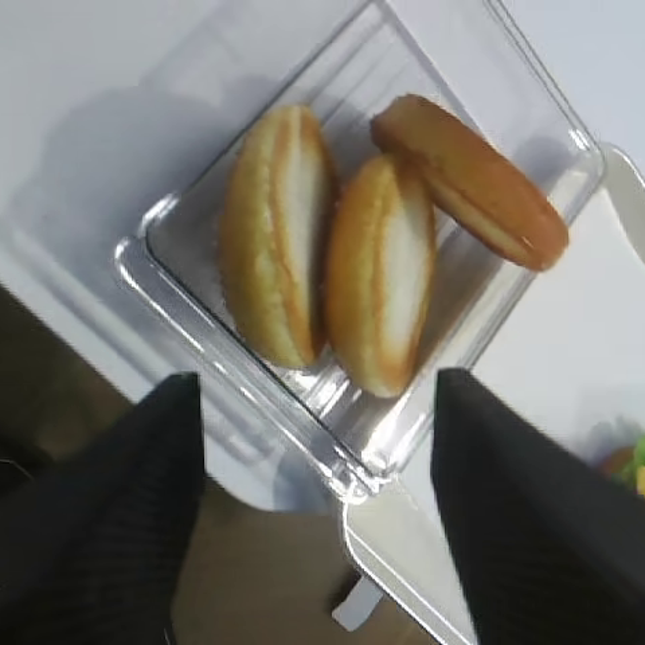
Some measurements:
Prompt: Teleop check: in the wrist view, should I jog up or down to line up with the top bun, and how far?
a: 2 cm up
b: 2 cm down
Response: a

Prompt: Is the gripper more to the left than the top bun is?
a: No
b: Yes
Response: b

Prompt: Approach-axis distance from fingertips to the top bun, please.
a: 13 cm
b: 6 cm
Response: a

